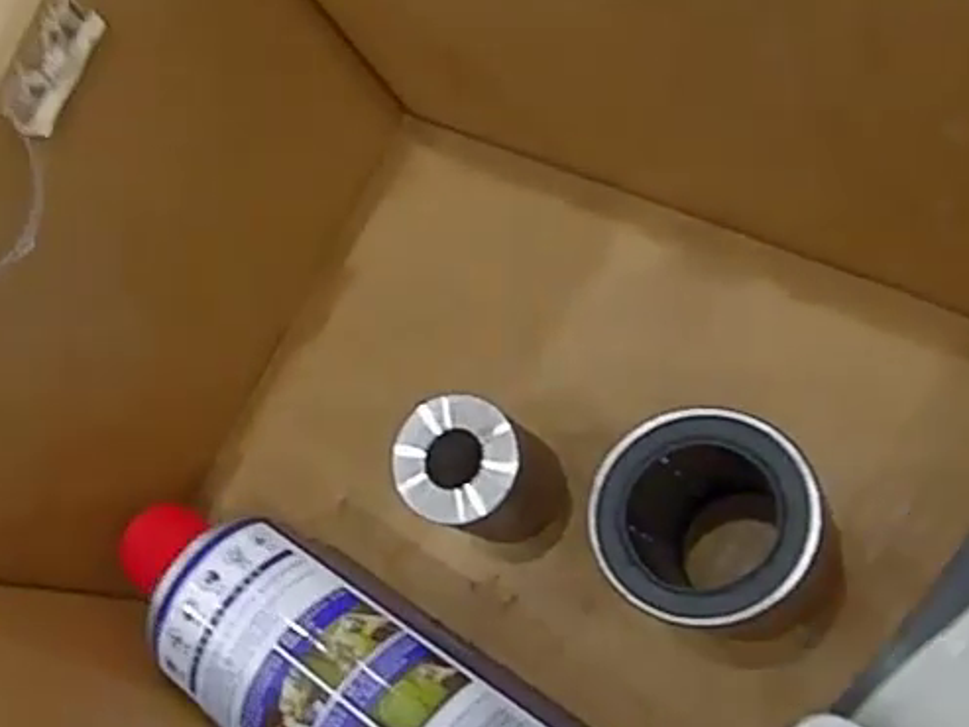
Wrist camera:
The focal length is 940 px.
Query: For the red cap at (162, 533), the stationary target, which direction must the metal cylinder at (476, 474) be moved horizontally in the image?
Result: left
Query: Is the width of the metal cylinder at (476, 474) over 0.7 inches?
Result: yes
